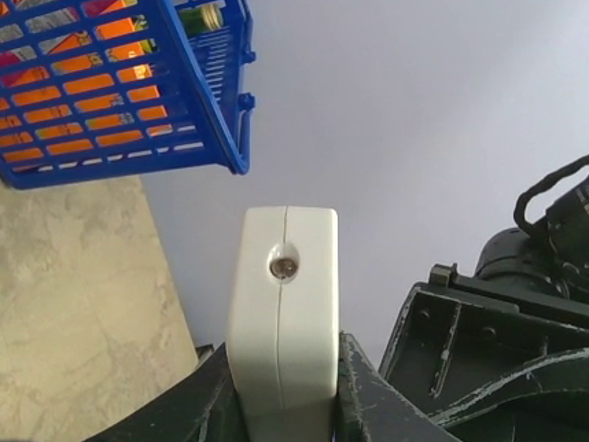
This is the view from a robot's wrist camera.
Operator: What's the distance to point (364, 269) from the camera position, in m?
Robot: 0.786 metres.
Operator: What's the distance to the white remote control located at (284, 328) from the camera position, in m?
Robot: 0.093 metres.
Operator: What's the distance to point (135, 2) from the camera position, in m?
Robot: 0.386 metres.
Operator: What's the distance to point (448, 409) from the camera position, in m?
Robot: 0.201 metres.
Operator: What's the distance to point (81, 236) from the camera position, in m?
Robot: 0.571 metres.
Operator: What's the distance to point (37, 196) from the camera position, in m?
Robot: 0.514 metres.
